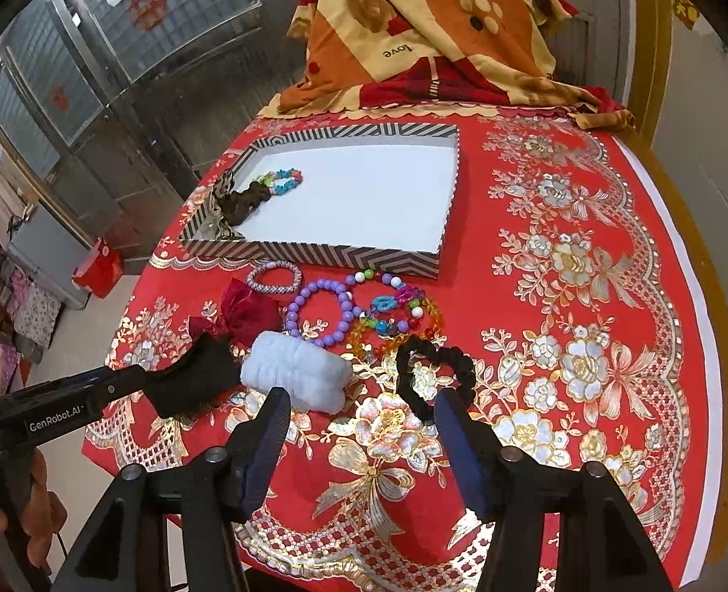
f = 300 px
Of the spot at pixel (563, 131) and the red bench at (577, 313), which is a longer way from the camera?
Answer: the spot at pixel (563, 131)
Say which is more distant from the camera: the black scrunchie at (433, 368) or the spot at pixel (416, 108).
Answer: the spot at pixel (416, 108)
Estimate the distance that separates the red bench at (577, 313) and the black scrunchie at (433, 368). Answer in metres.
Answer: about 0.141 m
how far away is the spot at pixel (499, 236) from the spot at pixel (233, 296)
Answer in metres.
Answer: about 0.270 m
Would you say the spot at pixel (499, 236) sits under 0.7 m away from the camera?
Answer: yes
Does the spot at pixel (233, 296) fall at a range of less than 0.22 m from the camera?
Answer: no
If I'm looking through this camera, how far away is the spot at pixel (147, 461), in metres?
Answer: about 0.226 m
